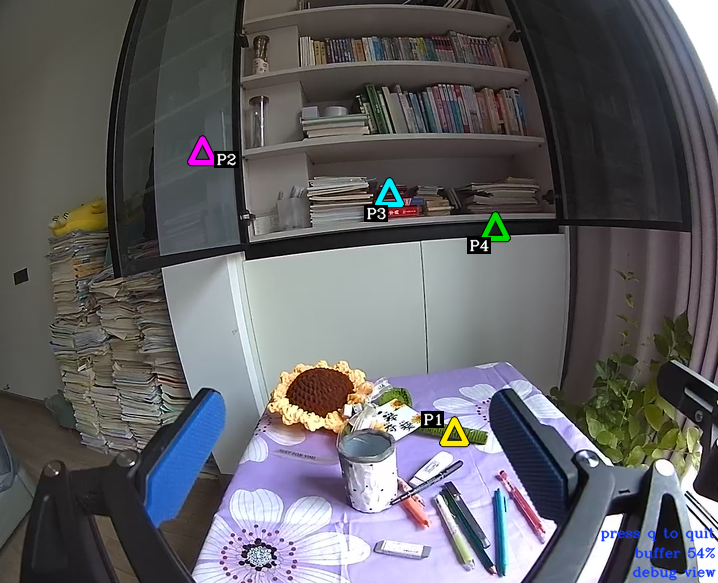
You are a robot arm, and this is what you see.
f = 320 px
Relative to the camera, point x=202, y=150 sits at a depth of 64.8 cm.
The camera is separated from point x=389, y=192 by 101.2 cm.
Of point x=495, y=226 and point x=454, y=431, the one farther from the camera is point x=495, y=226.
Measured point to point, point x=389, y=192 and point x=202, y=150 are 60.5 cm apart.
